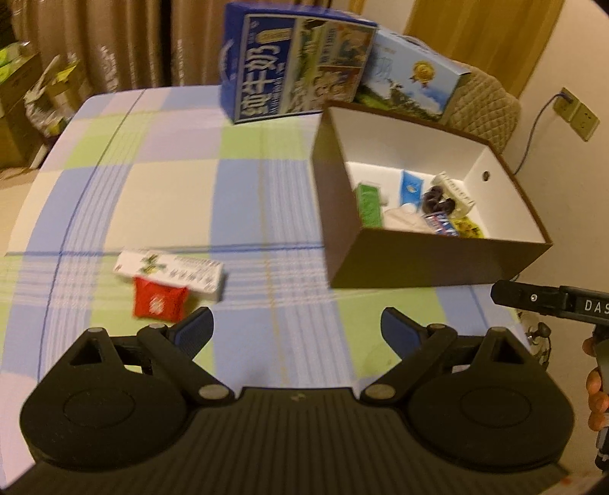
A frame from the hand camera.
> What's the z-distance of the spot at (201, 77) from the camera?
Around 129.8 cm.
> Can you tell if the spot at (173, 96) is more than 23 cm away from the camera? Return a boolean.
True
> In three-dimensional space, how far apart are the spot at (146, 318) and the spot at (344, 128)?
Best guess: 38.6 cm.
